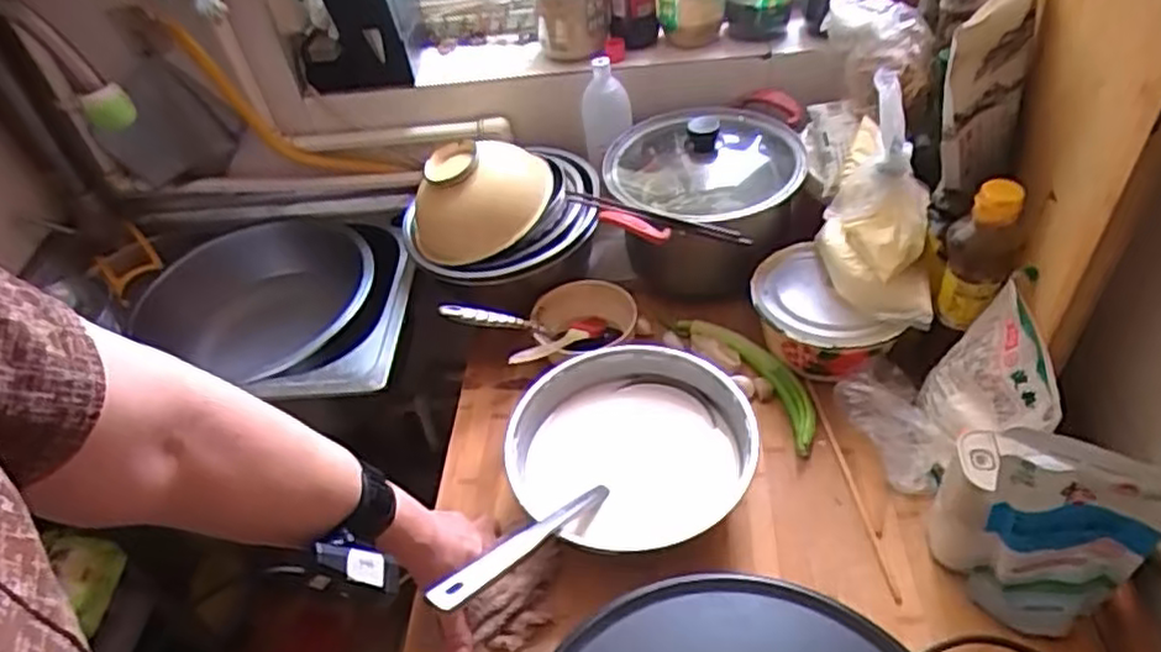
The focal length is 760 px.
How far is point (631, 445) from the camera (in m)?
0.682
